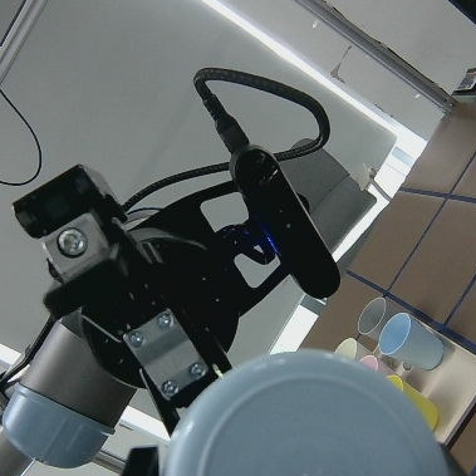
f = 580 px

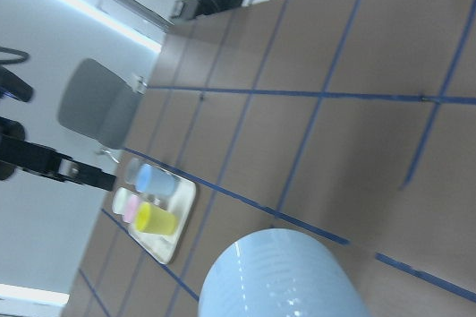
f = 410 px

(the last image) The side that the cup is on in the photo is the left.
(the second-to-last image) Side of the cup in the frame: right.
